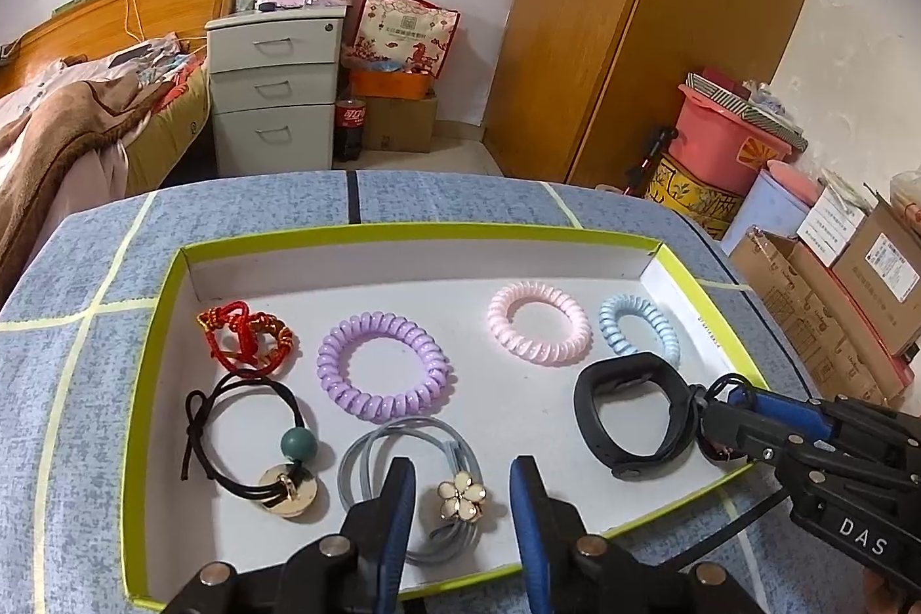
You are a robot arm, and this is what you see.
Is the width of the cream flower charm located at (464, 494) above 3 centimetres? Answer yes or no. Answer: no
how far between the black wristband located at (606, 376) and the green bead located at (296, 441)
Use centimetres. A rough figure will do. Tell me briefly. Answer: Straight line: 13 centimetres.
